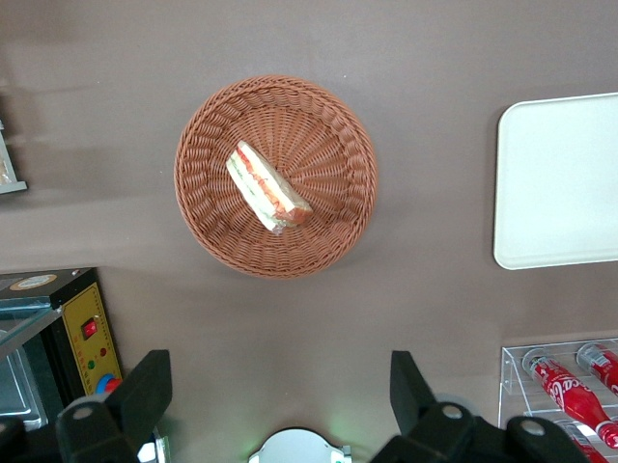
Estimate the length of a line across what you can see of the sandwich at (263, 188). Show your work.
Actual size ≈ 5.8 cm
Edge pixels: (248, 204), (278, 174)
Size in the image = √((278 - 248)² + (204 - 174)²) = 42 px
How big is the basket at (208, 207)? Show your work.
Actual size ≈ 29.1 cm
Edge pixels: (174, 177), (377, 177)
Size in the image = 377 - 174 = 203 px
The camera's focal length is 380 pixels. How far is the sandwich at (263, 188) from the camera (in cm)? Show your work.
Depth = focal length × actual size / size in the image = 380 × 5.8 / 42 = 52.5 cm
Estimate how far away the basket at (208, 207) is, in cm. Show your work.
Depth = focal length × actual size / size in the image = 380 × 29.1 / 203 = 54.5 cm
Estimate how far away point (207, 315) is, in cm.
65.9
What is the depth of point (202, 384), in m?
0.698
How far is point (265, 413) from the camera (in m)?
0.716
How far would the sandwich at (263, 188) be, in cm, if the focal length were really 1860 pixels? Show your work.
Depth = focal length × actual size / size in the image = 1860 × 5.8 / 42 = 256.9 cm
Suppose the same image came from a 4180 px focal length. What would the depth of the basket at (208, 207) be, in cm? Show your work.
Depth = focal length × actual size / size in the image = 4180 × 29.1 / 203 = 599.2 cm
